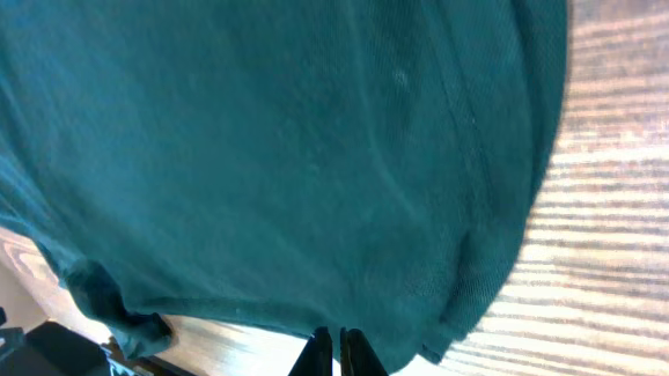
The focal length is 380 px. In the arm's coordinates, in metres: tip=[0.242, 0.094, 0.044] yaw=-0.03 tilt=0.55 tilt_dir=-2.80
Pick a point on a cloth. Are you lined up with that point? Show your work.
Cloth: at (269, 157)
Spot straight below the gripper: (420, 226)
Offset right in the picture ~ -0.070 m
Offset up in the picture ~ 0.008 m
Picture right, in the arm's axes = (cos(yaw), sin(yaw)) = (cos(-0.03), sin(-0.03)) = (1.000, -0.030)
Picture up, in the arm's axes = (-sin(yaw), cos(yaw)) = (0.030, 1.000)
Move = offset right * picture right + offset up * picture up = -0.070 * (1.000, -0.030) + 0.008 * (0.030, 1.000) = (-0.070, 0.010) m
Target = tip + move = (0.242, 0.094) + (-0.070, 0.010) = (0.172, 0.104) m
Distance to move = sqrt((-0.070)**2 + 0.010**2) = 0.071 m
Lined up (within 0.02 m)? 0.071 >= 0.02, so no
